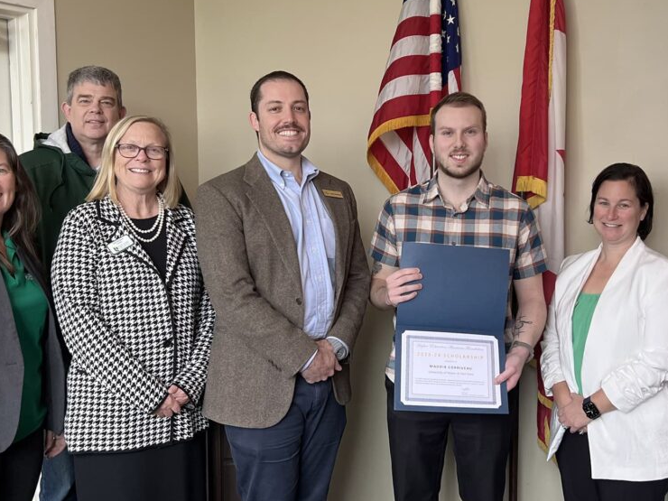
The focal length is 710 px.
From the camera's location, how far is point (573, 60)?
267 cm

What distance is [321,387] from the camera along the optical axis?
2.23m

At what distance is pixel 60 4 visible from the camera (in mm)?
3115

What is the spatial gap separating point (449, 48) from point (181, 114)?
4.94ft

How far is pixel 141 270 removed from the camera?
2093mm

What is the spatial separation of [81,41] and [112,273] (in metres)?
1.57

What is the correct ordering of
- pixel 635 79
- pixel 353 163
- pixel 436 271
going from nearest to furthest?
pixel 436 271, pixel 635 79, pixel 353 163

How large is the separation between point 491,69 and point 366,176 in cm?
73

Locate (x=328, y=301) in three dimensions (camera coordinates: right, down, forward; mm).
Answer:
(-18, 163, 2255)

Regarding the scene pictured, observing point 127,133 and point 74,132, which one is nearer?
point 127,133

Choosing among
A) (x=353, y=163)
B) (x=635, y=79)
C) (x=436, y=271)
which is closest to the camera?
(x=436, y=271)

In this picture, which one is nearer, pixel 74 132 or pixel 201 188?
pixel 201 188

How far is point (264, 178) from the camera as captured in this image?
2.25m

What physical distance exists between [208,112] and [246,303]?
1.92 meters

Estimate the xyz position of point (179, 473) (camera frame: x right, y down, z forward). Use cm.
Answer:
(-47, 68, 219)

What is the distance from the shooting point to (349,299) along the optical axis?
2333mm

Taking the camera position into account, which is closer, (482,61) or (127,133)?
(127,133)

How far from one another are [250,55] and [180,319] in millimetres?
1866

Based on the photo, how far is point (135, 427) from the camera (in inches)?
82.2

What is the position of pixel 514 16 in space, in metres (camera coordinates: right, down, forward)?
(0.72, -0.93, 2.81)

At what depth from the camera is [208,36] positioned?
3.73m

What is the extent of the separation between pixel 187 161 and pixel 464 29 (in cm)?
160

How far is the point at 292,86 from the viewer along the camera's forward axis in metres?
2.26
